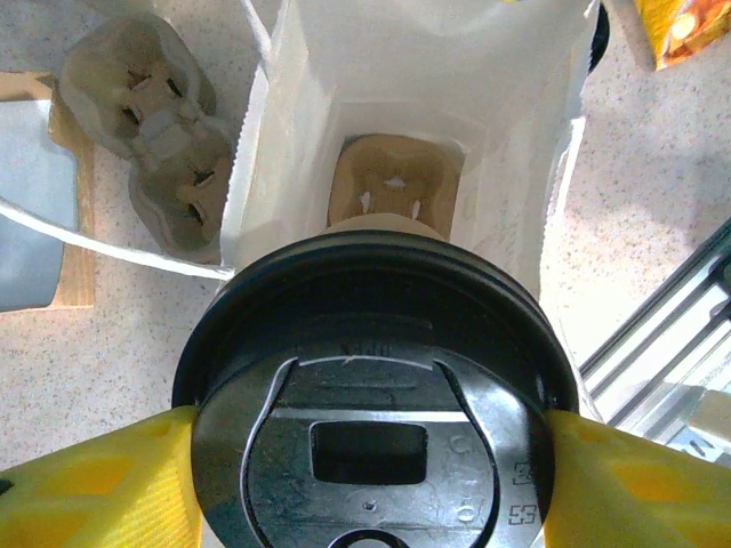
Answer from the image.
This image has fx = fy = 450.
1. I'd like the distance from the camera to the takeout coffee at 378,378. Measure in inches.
3 in
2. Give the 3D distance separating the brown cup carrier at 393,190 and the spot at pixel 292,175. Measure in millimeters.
178 mm
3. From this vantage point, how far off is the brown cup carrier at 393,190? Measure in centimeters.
41 cm
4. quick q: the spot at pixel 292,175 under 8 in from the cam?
no
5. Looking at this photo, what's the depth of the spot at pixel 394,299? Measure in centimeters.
8 cm
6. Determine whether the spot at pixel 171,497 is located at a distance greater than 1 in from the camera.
yes
